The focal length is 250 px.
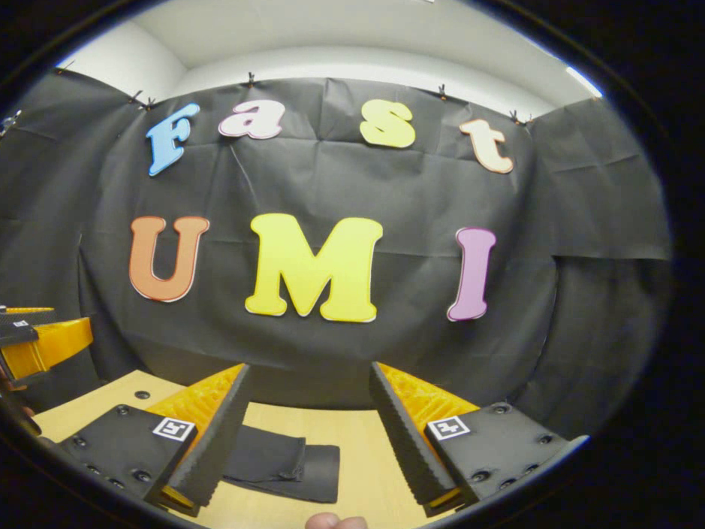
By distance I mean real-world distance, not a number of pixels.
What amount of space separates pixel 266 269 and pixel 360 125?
61.7 cm

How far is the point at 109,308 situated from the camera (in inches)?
18.78

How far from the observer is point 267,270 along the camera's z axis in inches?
22.92

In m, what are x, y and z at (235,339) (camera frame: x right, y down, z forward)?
(-0.306, 0.229, 0.558)

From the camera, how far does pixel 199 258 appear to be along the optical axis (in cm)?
55.4

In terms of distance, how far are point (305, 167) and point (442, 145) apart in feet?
1.657

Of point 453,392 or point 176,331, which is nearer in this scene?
point 176,331

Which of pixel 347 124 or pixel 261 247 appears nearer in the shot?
pixel 261 247

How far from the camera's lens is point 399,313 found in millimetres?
620

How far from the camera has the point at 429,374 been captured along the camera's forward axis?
2.181ft

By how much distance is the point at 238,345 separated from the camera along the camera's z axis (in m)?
0.559

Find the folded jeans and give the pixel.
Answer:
(287, 463)

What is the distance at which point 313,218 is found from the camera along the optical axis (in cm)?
61.4

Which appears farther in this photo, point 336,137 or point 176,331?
point 336,137

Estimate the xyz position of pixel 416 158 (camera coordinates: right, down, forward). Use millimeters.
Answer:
(221, -387, 697)

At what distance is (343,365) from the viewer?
596 millimetres

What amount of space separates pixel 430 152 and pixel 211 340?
0.953 metres

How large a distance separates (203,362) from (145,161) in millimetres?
795
